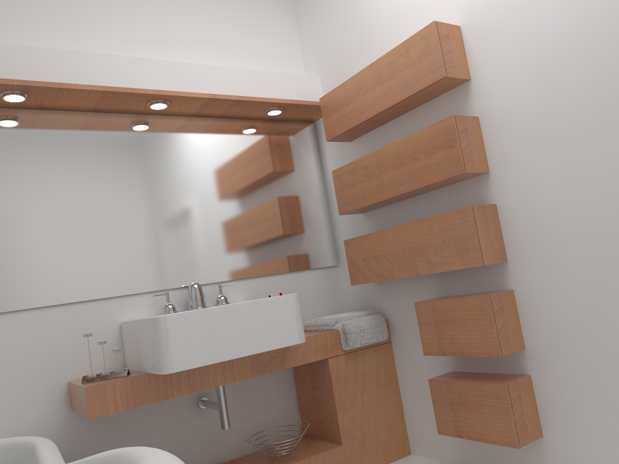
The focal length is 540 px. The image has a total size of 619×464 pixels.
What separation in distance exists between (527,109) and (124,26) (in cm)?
198

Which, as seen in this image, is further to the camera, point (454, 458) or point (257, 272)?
point (257, 272)

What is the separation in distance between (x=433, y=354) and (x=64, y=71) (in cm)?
207

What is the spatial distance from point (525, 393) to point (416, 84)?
136cm

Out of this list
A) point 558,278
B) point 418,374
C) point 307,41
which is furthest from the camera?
point 307,41

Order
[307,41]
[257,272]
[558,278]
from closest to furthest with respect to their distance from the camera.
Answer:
[558,278], [257,272], [307,41]

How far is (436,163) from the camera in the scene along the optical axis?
7.50ft

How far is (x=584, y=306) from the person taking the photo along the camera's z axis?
77.4 inches

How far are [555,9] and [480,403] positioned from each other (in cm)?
155

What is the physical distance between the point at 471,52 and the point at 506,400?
1.44 m

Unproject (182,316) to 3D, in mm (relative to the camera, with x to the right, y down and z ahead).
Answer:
(-488, 325, 2066)

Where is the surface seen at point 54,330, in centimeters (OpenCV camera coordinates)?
(-110, 42, 231)

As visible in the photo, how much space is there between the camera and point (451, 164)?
2.22 metres

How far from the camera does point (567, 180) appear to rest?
1983 mm

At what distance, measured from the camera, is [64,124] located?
247cm

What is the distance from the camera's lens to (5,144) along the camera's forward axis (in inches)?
91.6

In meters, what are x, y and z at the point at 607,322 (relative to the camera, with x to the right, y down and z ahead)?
(1.06, 0.32, 1.90)

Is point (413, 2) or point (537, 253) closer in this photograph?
point (537, 253)

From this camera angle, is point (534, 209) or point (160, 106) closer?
point (534, 209)

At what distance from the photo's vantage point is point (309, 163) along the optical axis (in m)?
3.20

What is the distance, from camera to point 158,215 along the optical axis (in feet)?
8.67

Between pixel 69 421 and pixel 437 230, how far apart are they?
1.77 metres

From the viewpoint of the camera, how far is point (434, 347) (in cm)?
238
